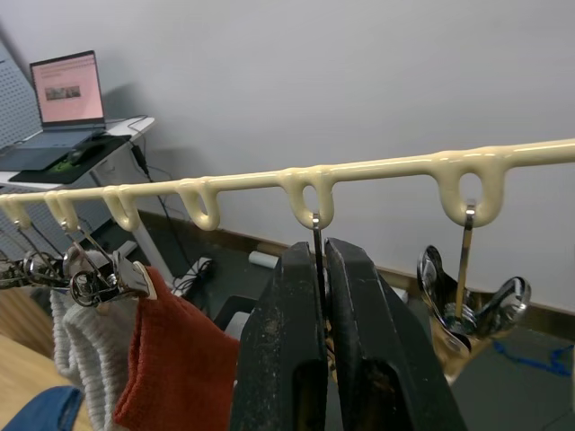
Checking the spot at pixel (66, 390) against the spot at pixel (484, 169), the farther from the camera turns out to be the spot at pixel (66, 390).
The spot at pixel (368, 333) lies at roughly 6.2 cm from the camera.
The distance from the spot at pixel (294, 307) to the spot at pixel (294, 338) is 0.7 cm.
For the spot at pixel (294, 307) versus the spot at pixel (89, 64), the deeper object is the spot at pixel (89, 64).
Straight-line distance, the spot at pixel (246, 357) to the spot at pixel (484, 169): 7.7 cm.
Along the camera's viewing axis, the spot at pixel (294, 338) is 6.2 cm out.
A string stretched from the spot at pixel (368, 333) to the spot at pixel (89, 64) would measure 129.5 cm.
